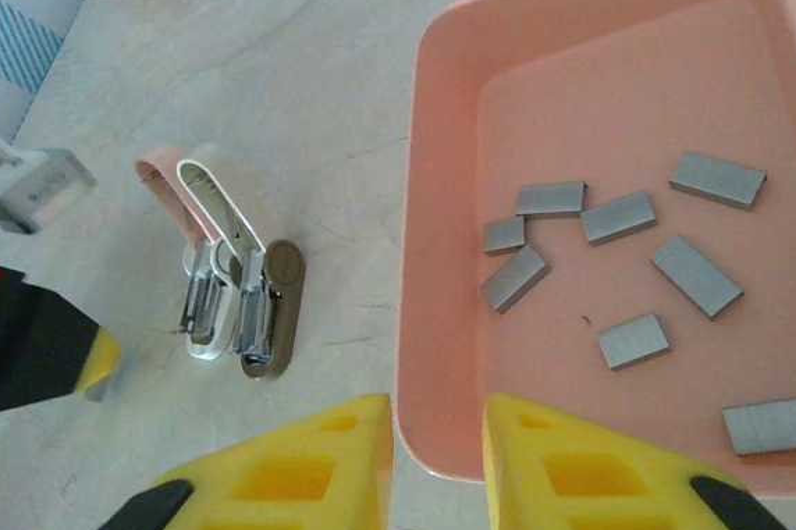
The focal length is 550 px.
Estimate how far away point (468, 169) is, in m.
0.23
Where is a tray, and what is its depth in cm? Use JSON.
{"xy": [414, 228], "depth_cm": 19.5}
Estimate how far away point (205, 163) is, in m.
0.24
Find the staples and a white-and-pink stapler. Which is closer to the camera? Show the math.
Staples: pixel (697, 274), depth ≈ 17.1 cm
White-and-pink stapler: pixel (196, 249), depth ≈ 29.7 cm
Depths: 17.1 < 29.7
Answer: staples
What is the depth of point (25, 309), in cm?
25.9
